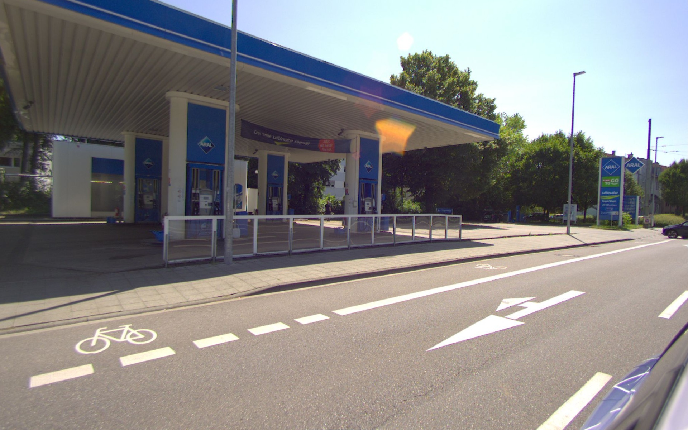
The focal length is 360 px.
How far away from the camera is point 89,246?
10.6 meters

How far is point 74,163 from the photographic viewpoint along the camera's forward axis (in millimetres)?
21102

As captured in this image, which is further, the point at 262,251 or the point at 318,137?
the point at 318,137

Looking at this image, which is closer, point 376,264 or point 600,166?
point 376,264

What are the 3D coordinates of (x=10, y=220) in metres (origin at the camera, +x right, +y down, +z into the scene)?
(-18.12, 0.49, 19.61)

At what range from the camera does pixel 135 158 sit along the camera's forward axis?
18512 millimetres

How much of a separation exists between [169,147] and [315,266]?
6647 mm

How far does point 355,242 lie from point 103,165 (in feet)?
59.5

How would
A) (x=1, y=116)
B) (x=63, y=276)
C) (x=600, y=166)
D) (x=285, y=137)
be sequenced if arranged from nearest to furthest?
(x=63, y=276) → (x=285, y=137) → (x=1, y=116) → (x=600, y=166)

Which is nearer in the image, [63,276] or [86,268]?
[63,276]

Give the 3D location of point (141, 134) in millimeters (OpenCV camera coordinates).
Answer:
(-10280, -3835, 18505)

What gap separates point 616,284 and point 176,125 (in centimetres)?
1244

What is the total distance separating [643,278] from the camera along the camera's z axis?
27.5 ft

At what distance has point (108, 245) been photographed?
10.9m

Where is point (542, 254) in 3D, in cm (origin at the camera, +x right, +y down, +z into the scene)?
(736, 152, 1291)

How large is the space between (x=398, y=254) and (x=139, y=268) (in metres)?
6.76

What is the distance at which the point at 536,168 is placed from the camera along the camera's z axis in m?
41.8

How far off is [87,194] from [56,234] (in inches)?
346

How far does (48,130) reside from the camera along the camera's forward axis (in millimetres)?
18573

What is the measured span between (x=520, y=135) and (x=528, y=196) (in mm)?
10494

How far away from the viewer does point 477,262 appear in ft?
34.2

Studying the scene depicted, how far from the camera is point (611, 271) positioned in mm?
9409

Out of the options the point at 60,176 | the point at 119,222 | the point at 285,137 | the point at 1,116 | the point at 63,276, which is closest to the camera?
the point at 63,276
